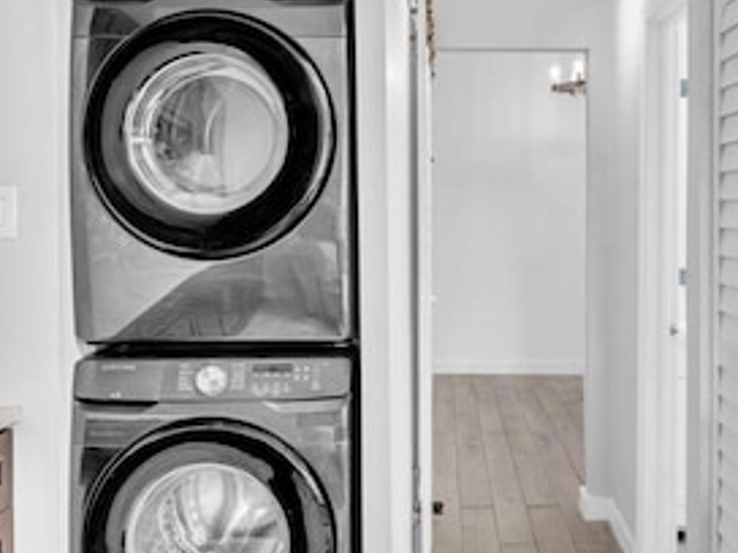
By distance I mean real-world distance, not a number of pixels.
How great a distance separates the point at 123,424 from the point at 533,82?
5.92 meters

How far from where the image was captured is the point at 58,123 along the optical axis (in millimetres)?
2609

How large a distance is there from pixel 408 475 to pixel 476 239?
517 centimetres

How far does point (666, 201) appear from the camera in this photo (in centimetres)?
383

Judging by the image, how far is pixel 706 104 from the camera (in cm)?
273

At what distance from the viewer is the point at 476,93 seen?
26.4ft

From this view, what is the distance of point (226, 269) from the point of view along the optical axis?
262 centimetres

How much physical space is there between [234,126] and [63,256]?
0.49 metres

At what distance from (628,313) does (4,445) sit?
2.34 m

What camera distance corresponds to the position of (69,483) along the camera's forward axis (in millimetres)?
2666

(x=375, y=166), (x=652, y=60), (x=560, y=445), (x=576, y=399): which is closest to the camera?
(x=375, y=166)

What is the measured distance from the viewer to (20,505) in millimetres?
2653

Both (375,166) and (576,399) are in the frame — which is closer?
(375,166)

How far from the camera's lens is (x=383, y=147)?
255 cm

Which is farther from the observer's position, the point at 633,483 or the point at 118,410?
the point at 633,483

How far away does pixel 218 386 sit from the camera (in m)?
2.62

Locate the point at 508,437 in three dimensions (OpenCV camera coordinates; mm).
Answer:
(785, 896, 6154)

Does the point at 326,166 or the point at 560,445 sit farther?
the point at 560,445

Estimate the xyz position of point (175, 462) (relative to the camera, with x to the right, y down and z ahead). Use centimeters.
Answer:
(-44, 43, 263)

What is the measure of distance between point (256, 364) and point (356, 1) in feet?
2.87

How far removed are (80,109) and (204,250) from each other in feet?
1.42

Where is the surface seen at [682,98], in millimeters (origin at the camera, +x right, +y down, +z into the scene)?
(1108, -628, 3795)

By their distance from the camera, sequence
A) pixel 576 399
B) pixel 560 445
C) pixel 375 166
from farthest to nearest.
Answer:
pixel 576 399
pixel 560 445
pixel 375 166
